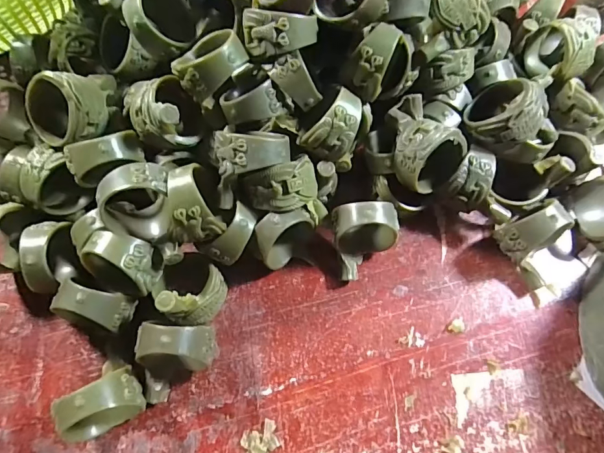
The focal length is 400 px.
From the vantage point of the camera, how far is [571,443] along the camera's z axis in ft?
0.492

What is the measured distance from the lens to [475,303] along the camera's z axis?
0.558 ft

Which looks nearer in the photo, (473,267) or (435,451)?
(435,451)

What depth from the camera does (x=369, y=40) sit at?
149 mm

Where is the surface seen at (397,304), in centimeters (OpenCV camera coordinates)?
(4.1, 3.3, 17.0)

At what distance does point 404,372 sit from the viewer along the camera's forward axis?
16.0 centimetres

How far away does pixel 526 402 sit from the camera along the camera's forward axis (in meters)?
0.155

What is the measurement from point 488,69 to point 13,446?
24.7cm

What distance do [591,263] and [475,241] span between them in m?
0.050

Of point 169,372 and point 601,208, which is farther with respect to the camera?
point 601,208

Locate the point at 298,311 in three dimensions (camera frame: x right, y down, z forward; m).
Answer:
(-0.002, 0.036, 0.169)

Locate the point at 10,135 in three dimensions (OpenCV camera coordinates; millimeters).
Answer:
(-138, -43, 191)

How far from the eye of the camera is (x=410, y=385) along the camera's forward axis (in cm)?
15.8

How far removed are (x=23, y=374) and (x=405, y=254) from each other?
165 mm

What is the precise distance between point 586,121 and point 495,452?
147 mm

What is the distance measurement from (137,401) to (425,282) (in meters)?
0.122

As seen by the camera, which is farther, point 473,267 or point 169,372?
point 473,267

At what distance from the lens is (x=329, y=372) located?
160 millimetres

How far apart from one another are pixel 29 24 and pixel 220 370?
189 mm

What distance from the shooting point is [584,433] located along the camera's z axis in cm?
15.1

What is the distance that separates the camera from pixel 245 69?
160 mm
